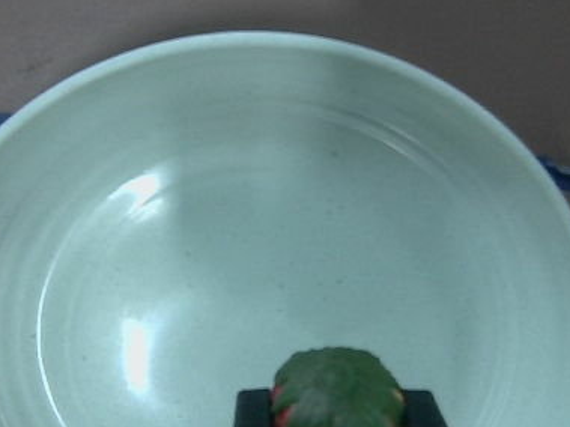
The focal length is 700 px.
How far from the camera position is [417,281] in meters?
0.209

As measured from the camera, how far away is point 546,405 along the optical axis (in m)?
0.213

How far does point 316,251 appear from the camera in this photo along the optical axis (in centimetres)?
20.5

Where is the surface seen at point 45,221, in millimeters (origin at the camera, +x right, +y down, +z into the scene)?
(-65, 2, 192)

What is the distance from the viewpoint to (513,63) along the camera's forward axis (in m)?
0.199

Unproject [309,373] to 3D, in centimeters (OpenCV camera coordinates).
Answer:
(0.5, 3.4, 14.9)

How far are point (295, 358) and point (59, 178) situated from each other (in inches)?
3.18

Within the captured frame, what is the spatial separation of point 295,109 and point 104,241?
66 millimetres

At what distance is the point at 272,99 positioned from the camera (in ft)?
0.605

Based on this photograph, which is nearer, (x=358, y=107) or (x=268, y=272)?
(x=358, y=107)

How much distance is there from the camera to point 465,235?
0.202 m

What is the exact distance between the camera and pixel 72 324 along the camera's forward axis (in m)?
0.206

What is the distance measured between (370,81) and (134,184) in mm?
69

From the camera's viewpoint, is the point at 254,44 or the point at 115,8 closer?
the point at 254,44

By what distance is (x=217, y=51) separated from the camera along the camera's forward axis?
0.171 m

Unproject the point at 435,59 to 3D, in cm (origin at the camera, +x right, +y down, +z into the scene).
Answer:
(4.2, -4.2, 19.8)

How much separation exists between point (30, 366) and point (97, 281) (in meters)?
0.034

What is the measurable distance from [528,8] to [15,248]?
0.155 m

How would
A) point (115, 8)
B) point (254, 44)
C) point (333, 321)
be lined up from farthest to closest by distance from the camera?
point (333, 321) → point (115, 8) → point (254, 44)

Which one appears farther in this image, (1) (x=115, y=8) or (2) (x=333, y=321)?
(2) (x=333, y=321)

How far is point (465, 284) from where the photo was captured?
0.685ft

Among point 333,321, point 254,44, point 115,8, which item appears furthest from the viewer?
point 333,321

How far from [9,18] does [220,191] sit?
0.071 m
